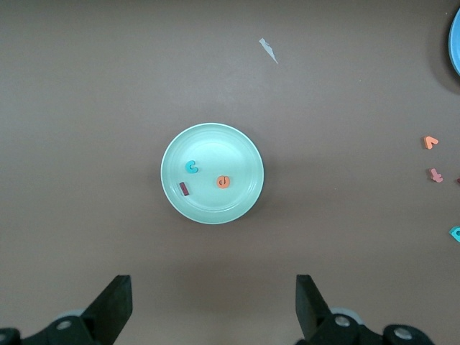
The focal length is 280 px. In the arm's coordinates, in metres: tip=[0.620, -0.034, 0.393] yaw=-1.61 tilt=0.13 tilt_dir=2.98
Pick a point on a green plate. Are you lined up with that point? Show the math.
Green plate: pixel (227, 159)
Spot straight below the gripper: (230, 163)
Error right in the picture ≈ -0.005 m
Error up in the picture ≈ 0.007 m
Picture right, in the arm's axes = (cos(yaw), sin(yaw)) = (cos(-1.61), sin(-1.61)) = (-0.039, -0.999)
Picture up, in the arm's axes = (-sin(yaw), cos(yaw)) = (0.999, -0.039)
Move = error right * picture right + error up * picture up = -0.005 * (-0.039, -0.999) + 0.007 * (0.999, -0.039) = (0.007, 0.005) m
New position = tip + move = (0.620, -0.034) + (0.007, 0.005) = (0.627, -0.029) m
Distance to move = sqrt(0.007^2 + 0.005^2) = 0.009 m
Lined up (within 0.02 m)? 0.009 < 0.02, so yes
